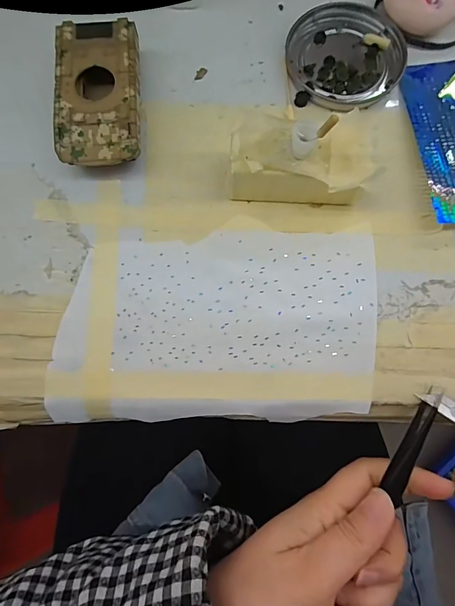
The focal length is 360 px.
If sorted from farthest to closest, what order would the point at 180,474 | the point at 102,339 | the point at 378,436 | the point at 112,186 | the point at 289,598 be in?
the point at 378,436
the point at 180,474
the point at 112,186
the point at 102,339
the point at 289,598

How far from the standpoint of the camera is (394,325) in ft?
0.70

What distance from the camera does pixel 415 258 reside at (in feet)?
0.73

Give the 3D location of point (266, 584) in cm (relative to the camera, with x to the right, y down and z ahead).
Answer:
(1.9, 13.7, 17.7)

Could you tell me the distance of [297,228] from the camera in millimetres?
227

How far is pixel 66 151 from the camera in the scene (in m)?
0.22

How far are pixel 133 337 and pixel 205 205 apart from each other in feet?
0.30

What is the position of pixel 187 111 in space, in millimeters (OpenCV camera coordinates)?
(-27, -130, 245)

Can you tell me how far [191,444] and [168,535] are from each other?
0.518ft

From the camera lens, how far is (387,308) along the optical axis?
0.22m

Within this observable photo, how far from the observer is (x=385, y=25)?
0.25 metres

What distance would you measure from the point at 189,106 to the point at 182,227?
0.09 metres

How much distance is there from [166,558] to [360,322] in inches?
6.49

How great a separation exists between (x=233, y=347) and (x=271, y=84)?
0.18 meters

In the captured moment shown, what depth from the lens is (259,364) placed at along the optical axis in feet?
0.69

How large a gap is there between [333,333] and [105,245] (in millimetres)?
149

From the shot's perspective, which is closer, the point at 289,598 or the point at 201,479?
the point at 289,598

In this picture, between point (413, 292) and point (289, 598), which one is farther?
point (413, 292)

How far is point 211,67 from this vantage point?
253 millimetres

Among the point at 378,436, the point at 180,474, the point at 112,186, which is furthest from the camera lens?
the point at 378,436

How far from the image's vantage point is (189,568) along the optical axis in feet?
0.57

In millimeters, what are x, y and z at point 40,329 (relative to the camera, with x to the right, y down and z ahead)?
(-109, 16, 212)

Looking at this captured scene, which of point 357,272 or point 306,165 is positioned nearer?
point 306,165
